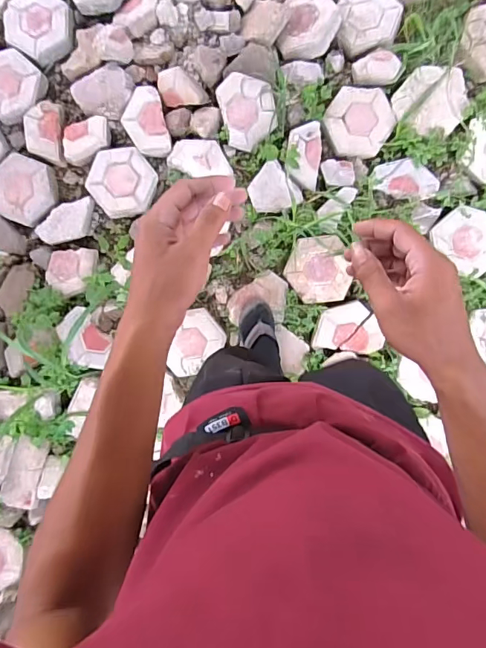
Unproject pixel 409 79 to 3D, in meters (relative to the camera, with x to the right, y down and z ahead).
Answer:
(0.488, -0.717, 1.306)

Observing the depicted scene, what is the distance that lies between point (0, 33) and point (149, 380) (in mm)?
1624

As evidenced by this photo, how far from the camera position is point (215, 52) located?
1.37 metres

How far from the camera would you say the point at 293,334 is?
1.38m

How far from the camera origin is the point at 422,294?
1.150 ft

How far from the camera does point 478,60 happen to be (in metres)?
1.26

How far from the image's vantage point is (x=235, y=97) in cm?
131.3

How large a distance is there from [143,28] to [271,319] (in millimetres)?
987

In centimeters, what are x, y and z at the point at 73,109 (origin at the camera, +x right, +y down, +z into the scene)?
(-55.3, -69.8, 145.0)

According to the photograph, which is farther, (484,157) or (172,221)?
(484,157)

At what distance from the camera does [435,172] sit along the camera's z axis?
1.33 meters

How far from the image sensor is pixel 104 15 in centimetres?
140.9

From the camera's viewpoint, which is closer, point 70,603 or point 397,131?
point 70,603

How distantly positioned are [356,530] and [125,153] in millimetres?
1348

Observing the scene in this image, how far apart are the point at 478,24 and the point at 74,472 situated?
1509 millimetres

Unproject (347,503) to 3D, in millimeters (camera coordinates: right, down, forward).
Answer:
(64, 110, 275)

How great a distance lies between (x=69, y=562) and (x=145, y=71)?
1466mm

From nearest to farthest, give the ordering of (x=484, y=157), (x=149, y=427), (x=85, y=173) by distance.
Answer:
(x=149, y=427) → (x=484, y=157) → (x=85, y=173)

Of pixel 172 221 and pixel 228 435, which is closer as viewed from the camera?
pixel 172 221

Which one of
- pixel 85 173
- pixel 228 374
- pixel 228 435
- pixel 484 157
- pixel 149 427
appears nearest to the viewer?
pixel 149 427

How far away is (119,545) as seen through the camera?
1.111 feet

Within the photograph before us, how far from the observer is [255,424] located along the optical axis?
436mm

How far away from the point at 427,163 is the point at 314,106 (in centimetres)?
37.6
